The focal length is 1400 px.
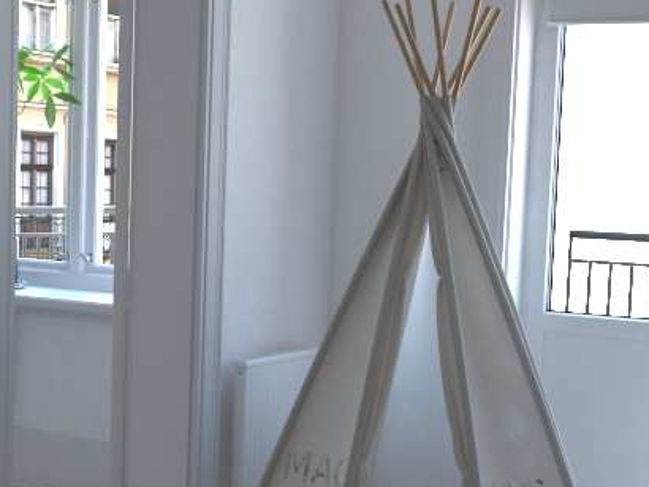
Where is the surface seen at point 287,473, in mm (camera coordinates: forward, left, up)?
(3612, 96, -597)

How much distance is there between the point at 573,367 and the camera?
4.32m

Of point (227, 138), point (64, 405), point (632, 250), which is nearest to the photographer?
point (227, 138)

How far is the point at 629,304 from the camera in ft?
13.9

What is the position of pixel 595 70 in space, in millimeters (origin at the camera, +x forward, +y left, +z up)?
(4282, -821, 522)

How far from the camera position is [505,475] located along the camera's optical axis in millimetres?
3474

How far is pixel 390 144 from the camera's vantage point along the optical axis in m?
4.48

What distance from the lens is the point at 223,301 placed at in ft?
13.3

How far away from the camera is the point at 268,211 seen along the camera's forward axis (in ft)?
13.9

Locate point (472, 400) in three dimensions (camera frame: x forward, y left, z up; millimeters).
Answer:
(3473, -368, -392)

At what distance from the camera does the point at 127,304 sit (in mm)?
4023

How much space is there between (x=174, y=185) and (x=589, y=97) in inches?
51.7

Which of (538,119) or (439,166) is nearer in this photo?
(439,166)

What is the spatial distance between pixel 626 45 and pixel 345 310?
128 cm

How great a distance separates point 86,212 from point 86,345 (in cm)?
64

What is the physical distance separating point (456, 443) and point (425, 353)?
56 cm

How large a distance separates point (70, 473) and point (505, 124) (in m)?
2.10

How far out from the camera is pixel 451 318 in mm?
3469

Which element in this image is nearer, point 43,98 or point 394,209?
point 394,209

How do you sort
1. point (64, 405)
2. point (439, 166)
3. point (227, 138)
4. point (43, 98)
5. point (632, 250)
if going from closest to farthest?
point (439, 166), point (227, 138), point (632, 250), point (64, 405), point (43, 98)

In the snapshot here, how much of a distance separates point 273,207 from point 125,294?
553 millimetres

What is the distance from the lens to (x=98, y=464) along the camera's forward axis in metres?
5.06

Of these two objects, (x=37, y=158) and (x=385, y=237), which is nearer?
(x=385, y=237)
